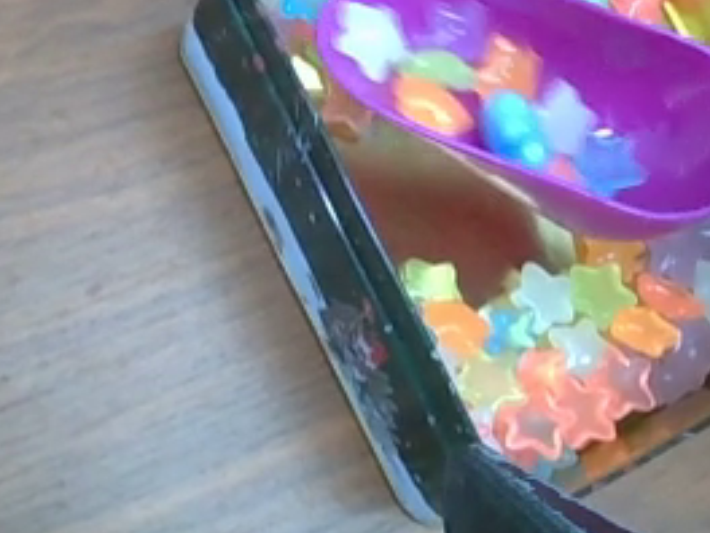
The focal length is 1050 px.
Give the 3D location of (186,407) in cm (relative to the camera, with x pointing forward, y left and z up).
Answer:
(28.8, 4.7, -3.9)

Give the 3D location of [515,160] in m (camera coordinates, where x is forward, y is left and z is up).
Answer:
(0.293, -0.042, 0.029)

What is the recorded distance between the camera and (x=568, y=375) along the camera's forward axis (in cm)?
32.0

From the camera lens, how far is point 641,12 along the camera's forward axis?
0.37 metres

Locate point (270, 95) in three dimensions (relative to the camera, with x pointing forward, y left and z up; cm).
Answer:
(27.9, 2.3, 4.5)

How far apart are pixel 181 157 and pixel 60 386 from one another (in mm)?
77

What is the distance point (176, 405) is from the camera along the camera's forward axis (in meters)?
0.29

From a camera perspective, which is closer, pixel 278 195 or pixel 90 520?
pixel 90 520

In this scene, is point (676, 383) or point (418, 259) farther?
point (676, 383)

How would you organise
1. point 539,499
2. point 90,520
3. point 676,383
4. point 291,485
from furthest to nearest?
point 676,383 → point 291,485 → point 90,520 → point 539,499

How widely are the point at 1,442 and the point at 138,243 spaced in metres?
0.07

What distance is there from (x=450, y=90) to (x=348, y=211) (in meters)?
0.05

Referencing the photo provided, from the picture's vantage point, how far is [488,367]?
0.31 m

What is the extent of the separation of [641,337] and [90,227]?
170mm

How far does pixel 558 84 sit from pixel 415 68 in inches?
1.67

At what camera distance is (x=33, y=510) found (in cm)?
26.6

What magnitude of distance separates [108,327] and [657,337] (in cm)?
16.8

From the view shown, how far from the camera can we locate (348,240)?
0.27 meters

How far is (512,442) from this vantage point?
304mm

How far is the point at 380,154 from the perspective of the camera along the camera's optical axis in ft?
1.02

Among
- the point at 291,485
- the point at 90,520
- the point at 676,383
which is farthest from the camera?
the point at 676,383

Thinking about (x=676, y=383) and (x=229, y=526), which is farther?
(x=676, y=383)

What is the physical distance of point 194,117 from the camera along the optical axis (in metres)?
0.31
